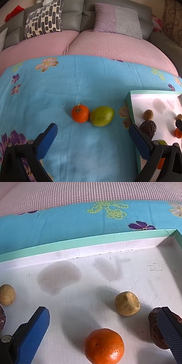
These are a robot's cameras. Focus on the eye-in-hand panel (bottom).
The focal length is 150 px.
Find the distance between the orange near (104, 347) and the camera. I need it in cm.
11.0 centimetres from the camera.

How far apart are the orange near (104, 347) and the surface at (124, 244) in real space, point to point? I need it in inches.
5.5 inches or so.

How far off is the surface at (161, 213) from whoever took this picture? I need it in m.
About 0.256 metres from the camera.

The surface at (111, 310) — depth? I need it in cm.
That's 15.9 centimetres.

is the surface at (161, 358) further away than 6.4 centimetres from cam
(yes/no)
yes

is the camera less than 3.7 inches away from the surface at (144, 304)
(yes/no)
no

